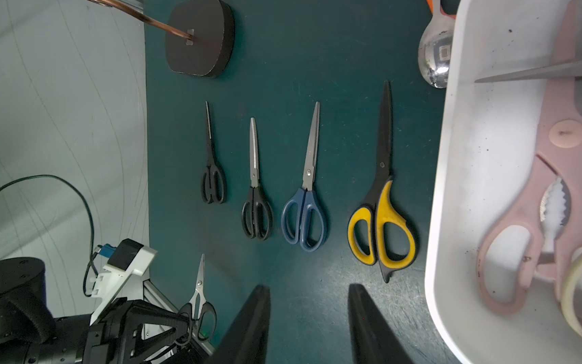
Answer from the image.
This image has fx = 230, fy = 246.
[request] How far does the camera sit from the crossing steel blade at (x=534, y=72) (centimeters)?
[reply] 14.5 centimeters
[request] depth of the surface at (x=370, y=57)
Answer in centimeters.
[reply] 23.1 centimeters
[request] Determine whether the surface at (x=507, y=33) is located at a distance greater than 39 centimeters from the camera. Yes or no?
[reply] No
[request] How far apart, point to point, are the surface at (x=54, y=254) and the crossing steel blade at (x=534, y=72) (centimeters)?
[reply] 88.9 centimeters
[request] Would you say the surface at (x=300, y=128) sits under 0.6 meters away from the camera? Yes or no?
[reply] Yes
